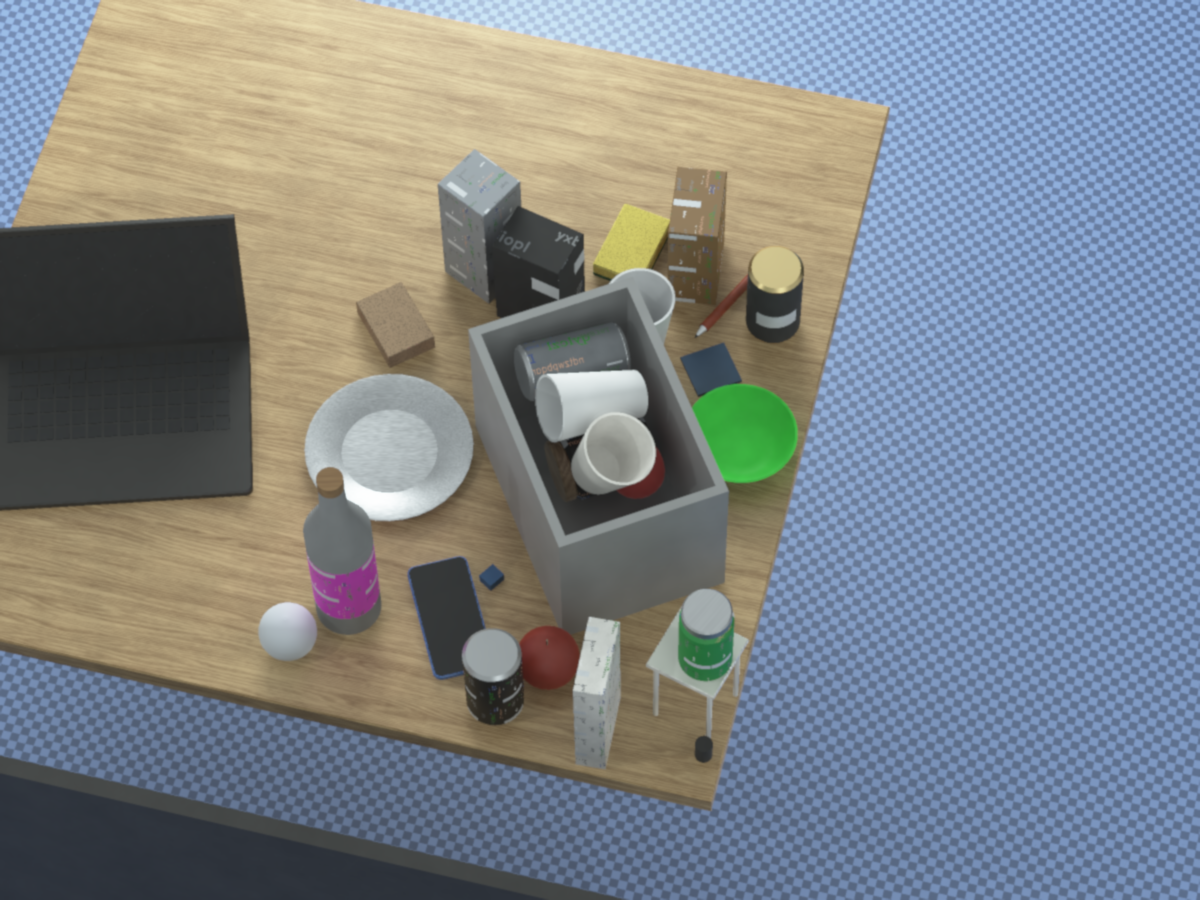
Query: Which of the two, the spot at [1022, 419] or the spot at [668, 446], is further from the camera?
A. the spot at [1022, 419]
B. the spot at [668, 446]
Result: A
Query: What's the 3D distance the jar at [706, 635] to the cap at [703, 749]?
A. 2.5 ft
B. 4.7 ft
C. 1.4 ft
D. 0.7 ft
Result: D
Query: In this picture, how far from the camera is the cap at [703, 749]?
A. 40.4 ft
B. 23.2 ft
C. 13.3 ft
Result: C
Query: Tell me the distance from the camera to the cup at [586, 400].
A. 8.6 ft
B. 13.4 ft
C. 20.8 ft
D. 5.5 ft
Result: B
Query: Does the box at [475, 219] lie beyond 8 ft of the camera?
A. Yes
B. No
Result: A
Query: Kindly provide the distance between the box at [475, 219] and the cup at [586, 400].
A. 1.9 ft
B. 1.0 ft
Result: B
